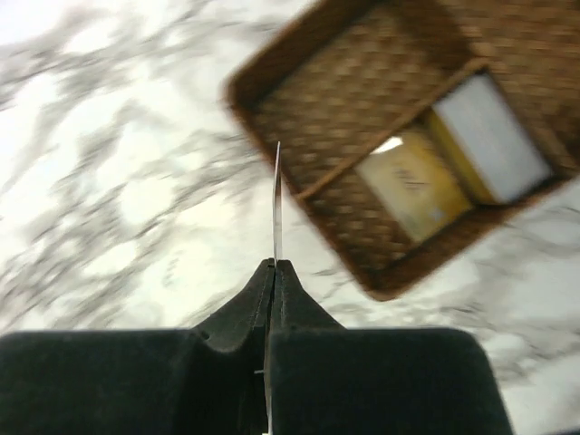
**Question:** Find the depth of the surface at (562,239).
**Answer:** 294 millimetres

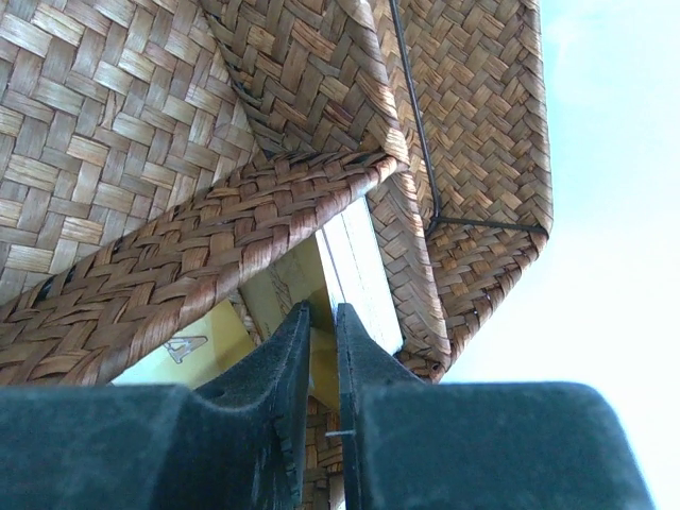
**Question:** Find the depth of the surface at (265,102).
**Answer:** 163 millimetres

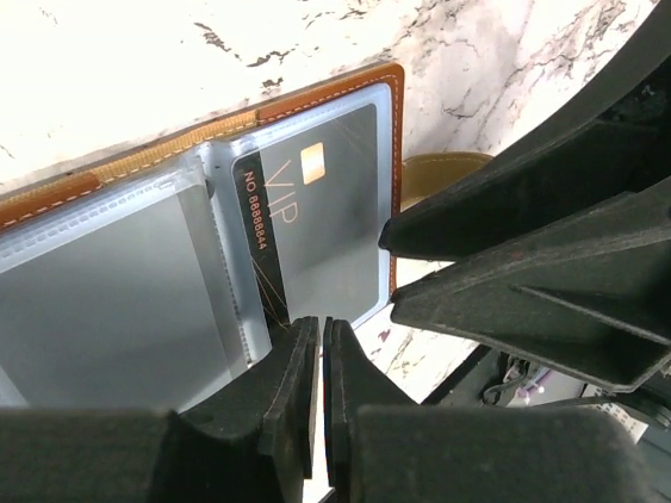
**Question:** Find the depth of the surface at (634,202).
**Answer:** 118 millimetres

